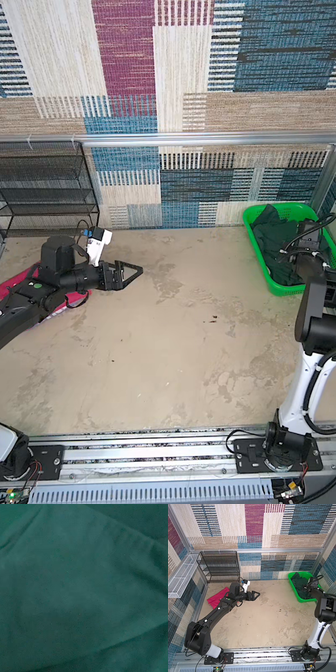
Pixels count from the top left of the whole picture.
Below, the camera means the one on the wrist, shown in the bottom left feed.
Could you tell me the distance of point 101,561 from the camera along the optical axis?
14.5cm

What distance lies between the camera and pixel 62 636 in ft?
0.42

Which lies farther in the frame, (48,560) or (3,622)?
(48,560)

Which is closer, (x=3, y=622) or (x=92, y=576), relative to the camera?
(x=3, y=622)

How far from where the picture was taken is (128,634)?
130 mm

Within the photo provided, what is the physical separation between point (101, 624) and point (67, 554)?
5.5cm

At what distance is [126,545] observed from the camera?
0.466 ft

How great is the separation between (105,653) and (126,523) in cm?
9.0

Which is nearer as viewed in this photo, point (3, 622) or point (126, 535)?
point (3, 622)

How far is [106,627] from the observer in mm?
132

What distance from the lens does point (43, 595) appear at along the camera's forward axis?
0.14 meters

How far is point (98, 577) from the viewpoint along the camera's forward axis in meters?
0.14

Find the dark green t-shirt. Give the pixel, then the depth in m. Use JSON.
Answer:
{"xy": [19, 602], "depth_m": 0.130}

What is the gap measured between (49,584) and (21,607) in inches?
1.05

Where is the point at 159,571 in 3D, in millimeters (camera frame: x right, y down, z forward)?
(43, -8, 135)

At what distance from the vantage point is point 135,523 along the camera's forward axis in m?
0.15

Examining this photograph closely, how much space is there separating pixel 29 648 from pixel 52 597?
39mm

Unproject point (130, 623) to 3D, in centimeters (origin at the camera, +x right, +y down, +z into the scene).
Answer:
(2.8, 2.2, 13.2)
